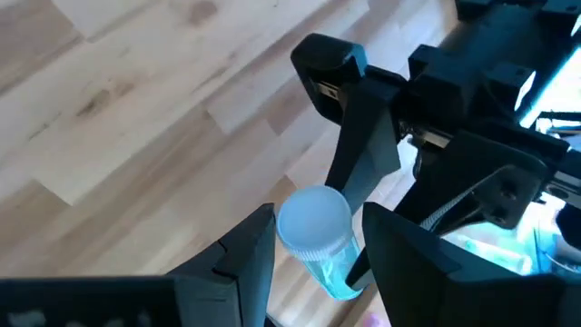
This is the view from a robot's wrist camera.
closer to camera: the spot at pixel x=52, y=164 or the spot at pixel x=546, y=144?
spot at pixel x=546, y=144
depth of the spot at pixel x=60, y=57
[centimeters]
22.7
In this picture, how far from the camera is the spot at pixel x=355, y=137 (centimeters)?
16.1
